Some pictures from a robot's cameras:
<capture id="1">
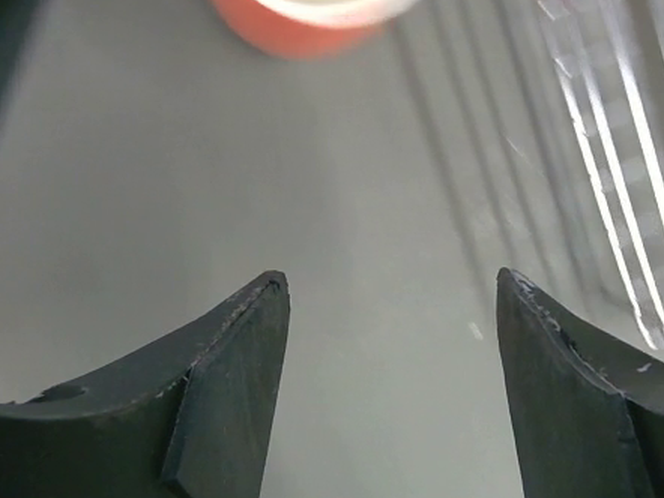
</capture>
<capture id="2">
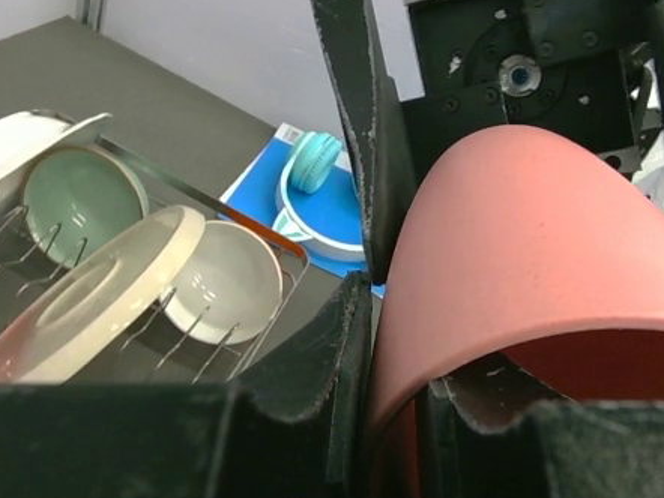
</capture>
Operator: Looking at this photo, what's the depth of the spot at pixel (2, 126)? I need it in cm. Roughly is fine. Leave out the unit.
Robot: 45
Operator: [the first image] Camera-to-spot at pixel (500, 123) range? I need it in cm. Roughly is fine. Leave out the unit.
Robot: 30
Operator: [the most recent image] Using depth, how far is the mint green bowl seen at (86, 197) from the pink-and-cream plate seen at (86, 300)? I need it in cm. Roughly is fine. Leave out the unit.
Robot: 18
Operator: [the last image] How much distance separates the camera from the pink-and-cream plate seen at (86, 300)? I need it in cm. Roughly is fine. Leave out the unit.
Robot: 42
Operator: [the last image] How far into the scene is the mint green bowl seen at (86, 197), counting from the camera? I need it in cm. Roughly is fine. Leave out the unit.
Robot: 57
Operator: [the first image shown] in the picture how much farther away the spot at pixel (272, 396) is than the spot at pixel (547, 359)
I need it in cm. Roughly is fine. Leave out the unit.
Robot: 4
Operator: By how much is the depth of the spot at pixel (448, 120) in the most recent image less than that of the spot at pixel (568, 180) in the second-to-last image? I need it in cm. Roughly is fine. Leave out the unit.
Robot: 10
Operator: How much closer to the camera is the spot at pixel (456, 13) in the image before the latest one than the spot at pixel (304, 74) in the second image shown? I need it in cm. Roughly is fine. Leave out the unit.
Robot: 60
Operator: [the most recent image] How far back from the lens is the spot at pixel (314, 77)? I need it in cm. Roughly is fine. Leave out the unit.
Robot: 88
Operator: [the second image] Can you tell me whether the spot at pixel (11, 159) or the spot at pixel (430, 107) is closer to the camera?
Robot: spot at pixel (430, 107)
